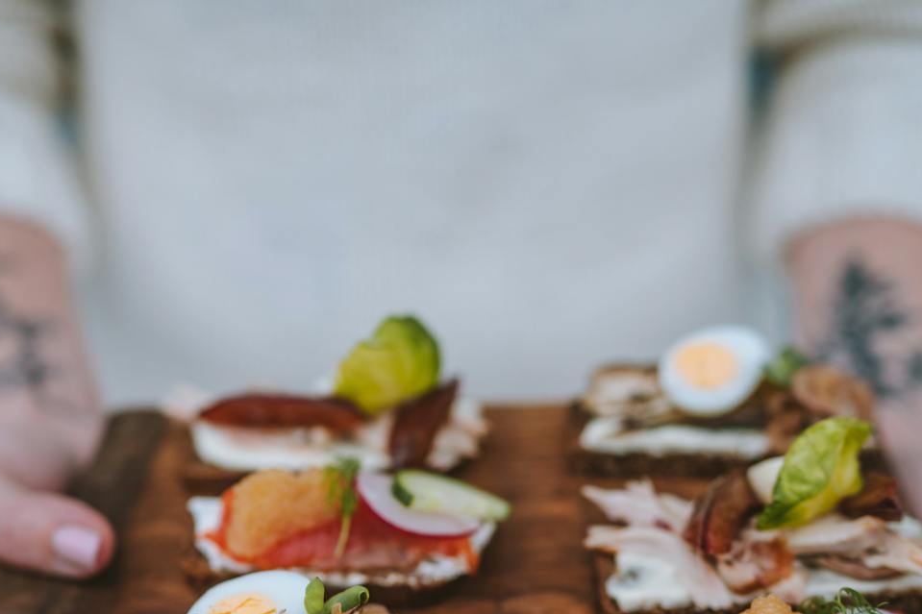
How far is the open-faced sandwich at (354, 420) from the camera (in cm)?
61.6
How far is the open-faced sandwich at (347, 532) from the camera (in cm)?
56.1
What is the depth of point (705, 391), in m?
0.615
